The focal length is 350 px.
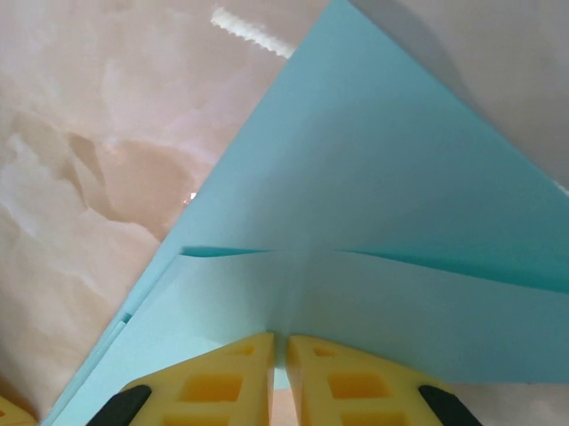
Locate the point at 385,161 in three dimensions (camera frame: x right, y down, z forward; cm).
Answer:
(1.8, -1.0, 6.4)

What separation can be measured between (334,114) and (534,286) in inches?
1.89

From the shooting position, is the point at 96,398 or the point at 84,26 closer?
the point at 84,26

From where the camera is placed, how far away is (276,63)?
6.5cm

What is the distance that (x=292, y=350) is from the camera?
0.275 ft

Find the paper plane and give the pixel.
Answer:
(356, 203)

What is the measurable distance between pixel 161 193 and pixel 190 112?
22 mm

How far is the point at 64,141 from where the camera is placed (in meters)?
0.091

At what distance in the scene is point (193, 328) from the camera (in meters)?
0.097

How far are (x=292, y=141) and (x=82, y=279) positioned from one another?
0.084 metres

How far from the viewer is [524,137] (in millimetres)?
56

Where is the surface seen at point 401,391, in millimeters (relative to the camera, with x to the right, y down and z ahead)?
(21, 31, 61)

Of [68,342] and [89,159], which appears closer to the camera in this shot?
[89,159]

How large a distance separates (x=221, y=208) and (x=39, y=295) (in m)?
0.088

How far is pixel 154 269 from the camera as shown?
96mm

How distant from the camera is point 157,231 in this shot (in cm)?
9.1

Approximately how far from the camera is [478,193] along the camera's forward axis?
0.061 metres

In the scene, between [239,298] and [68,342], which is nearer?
[239,298]
